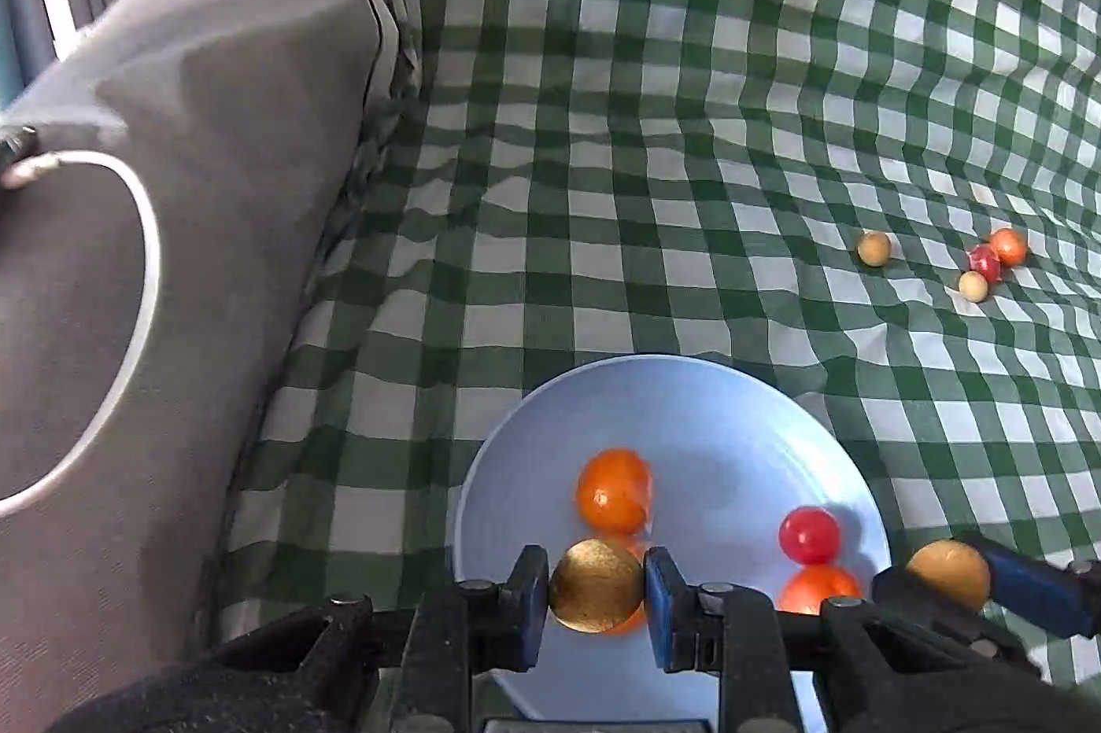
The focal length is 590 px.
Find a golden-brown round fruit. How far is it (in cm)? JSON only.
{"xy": [599, 576], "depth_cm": 13.2}
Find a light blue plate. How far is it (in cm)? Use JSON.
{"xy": [734, 456], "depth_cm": 28.0}
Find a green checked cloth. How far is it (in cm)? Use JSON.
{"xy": [660, 126], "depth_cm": 43.8}
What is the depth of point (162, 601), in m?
0.147
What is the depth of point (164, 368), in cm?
16.0
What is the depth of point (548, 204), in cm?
36.9
